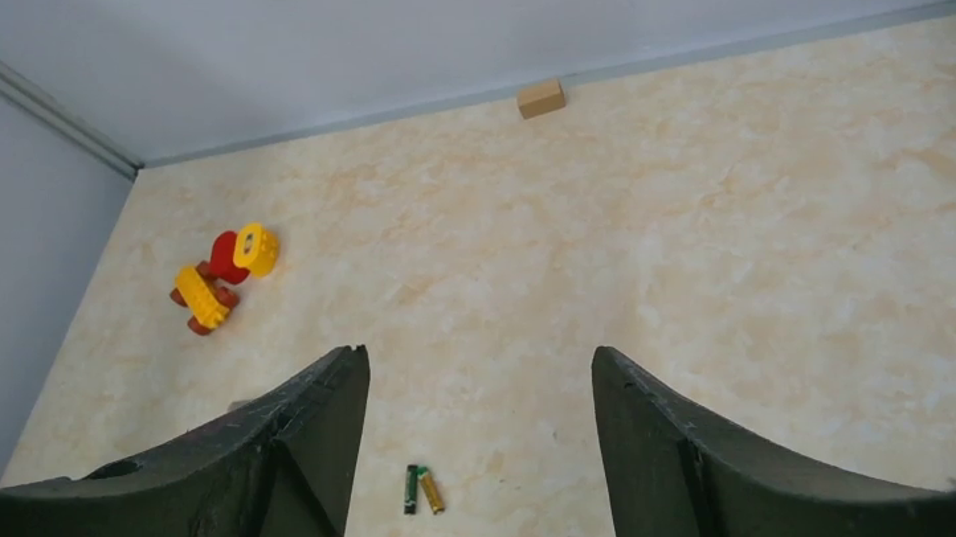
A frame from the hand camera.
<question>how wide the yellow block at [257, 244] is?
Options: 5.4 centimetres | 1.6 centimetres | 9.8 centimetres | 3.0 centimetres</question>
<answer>5.4 centimetres</answer>
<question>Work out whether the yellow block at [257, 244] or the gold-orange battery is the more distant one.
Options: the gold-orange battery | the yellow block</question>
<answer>the yellow block</answer>
